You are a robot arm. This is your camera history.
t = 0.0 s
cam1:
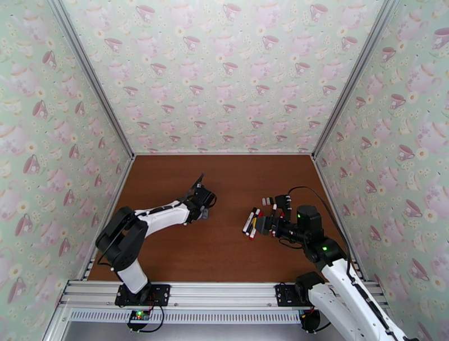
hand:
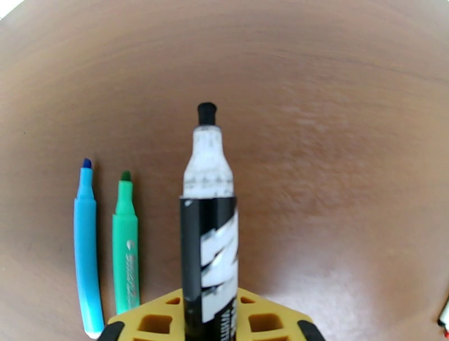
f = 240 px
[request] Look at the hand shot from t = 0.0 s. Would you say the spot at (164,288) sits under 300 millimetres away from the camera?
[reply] Yes.
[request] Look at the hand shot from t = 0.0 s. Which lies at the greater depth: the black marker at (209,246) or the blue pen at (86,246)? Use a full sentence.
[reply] As for the black marker at (209,246) and the blue pen at (86,246), the farther away is the blue pen.
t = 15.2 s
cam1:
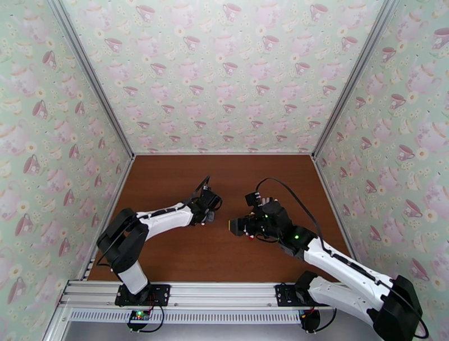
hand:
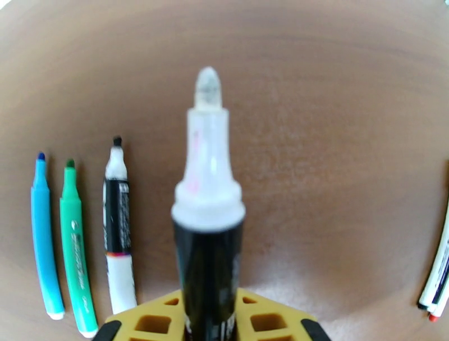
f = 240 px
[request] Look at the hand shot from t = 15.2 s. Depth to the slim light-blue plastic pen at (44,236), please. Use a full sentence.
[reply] In camera coordinates, the slim light-blue plastic pen at (44,236) has a depth of 125 millimetres.
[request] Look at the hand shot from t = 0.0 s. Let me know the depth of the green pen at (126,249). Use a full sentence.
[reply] The distance from the camera to the green pen at (126,249) is 121 millimetres.
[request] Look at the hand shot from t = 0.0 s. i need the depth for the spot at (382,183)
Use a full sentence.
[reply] The camera is separated from the spot at (382,183) by 121 millimetres.
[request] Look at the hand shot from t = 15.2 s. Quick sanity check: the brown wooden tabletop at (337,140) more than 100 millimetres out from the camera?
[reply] Yes.
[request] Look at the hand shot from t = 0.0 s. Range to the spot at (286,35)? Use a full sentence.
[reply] The spot at (286,35) appears at a camera distance of 138 millimetres.
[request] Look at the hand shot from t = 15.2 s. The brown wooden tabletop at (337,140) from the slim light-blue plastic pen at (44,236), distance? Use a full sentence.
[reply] Measured in 3D, the distance from the brown wooden tabletop at (337,140) to the slim light-blue plastic pen at (44,236) is 205 millimetres.
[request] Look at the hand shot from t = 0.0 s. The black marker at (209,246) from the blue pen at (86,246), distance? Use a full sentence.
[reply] A string stretched from the black marker at (209,246) to the blue pen at (86,246) would measure 107 millimetres.
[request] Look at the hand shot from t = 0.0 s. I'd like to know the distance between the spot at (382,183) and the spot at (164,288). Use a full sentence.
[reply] Measured point to point, the spot at (382,183) and the spot at (164,288) are 152 millimetres apart.
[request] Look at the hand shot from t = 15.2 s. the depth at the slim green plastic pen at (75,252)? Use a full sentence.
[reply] From the lens, the slim green plastic pen at (75,252) is about 124 millimetres away.
